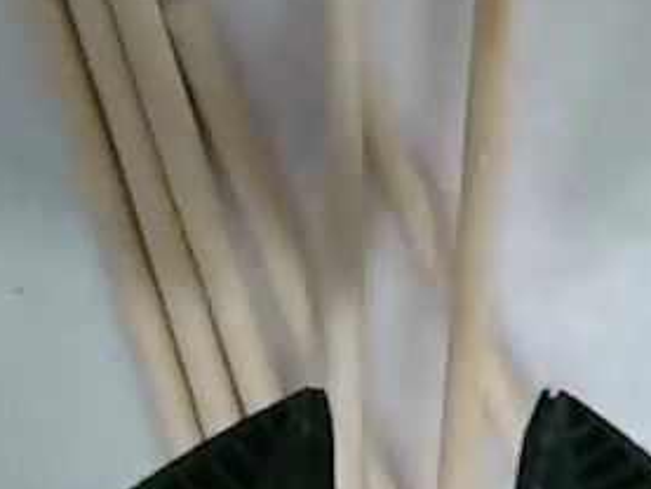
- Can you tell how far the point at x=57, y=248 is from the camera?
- approx. 14.9 cm
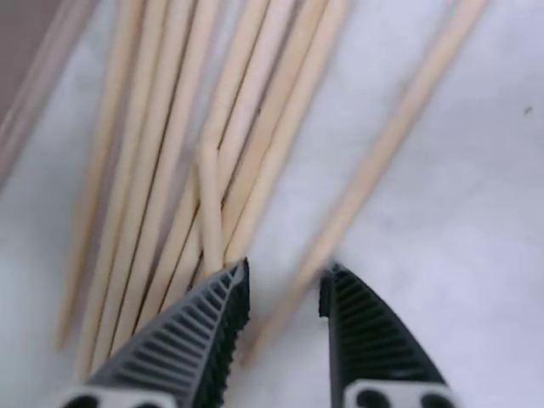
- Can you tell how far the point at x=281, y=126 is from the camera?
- approx. 10.8 cm
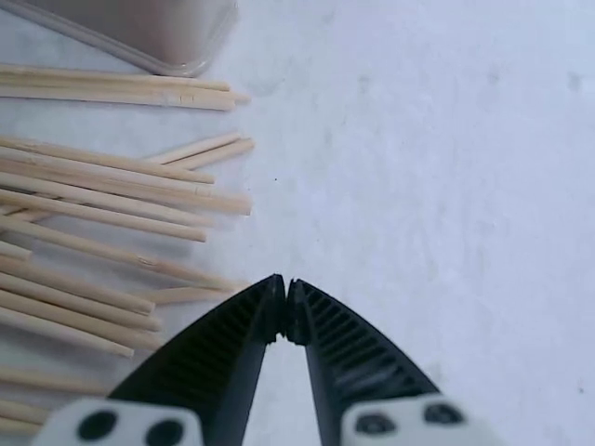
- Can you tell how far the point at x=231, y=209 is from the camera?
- approx. 19.6 cm
